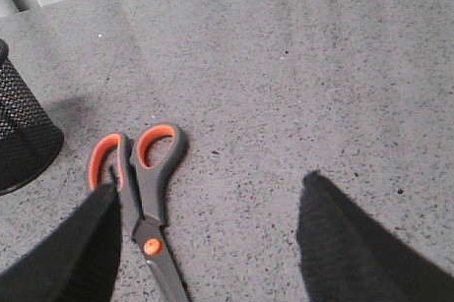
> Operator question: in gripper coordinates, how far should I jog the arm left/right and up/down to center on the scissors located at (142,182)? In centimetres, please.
left by 4.6 centimetres, down by 10.9 centimetres
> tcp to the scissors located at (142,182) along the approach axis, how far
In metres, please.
0.187 metres
